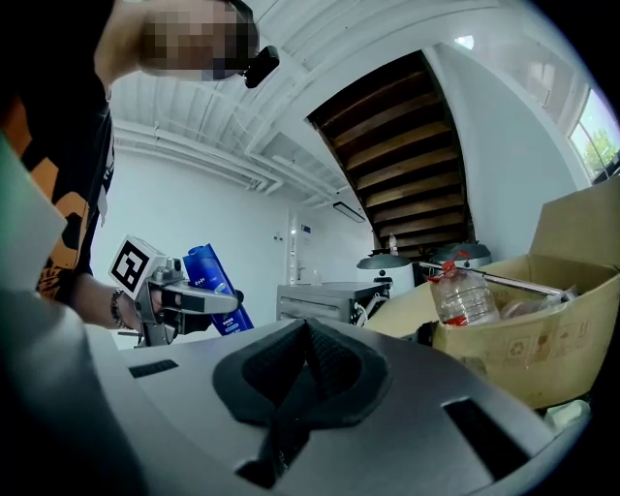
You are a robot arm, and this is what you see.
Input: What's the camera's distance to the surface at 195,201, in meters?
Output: 1.609 m
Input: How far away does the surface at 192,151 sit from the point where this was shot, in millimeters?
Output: 1295 mm
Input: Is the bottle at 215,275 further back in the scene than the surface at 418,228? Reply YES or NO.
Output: NO
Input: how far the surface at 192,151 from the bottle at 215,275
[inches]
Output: 80.9 in
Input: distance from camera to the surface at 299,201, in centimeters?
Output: 292.6 cm
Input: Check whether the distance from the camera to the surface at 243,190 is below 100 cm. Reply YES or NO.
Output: NO
